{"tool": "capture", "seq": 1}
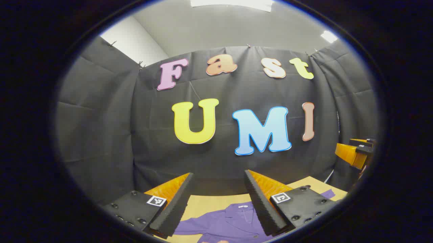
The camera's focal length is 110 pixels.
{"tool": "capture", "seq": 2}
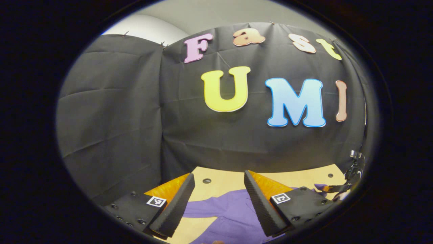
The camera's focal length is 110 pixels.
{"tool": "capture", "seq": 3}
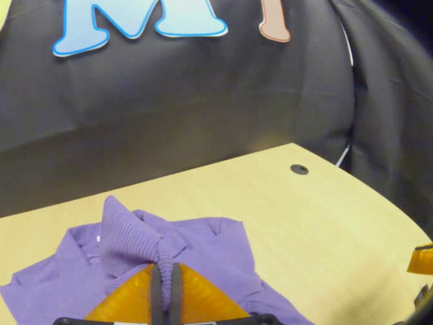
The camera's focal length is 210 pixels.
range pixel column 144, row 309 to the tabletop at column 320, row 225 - 36.7 cm
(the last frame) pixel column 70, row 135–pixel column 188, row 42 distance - 37.9 cm
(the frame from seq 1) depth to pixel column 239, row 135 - 71.5 cm
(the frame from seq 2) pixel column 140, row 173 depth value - 75.5 cm
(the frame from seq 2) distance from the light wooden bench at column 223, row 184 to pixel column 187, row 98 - 80.5 cm
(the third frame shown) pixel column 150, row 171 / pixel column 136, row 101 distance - 20.9 cm
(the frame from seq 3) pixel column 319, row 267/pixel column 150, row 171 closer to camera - pixel column 319, row 267
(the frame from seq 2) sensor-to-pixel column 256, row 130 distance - 68.0 cm
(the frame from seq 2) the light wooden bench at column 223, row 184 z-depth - 60.5 cm
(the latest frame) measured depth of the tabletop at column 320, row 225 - 34.5 cm
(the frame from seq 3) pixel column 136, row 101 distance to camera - 40.7 cm
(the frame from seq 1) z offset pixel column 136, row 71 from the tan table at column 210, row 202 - 39.1 cm
